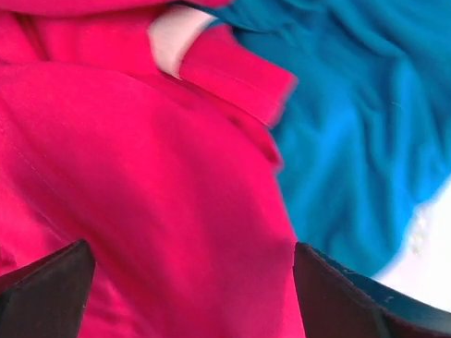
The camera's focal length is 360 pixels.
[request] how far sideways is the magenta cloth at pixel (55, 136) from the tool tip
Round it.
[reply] left by 2 inches
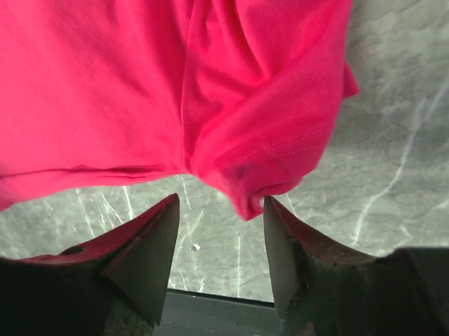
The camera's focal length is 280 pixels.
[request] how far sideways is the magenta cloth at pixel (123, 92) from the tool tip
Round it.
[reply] left by 3 inches
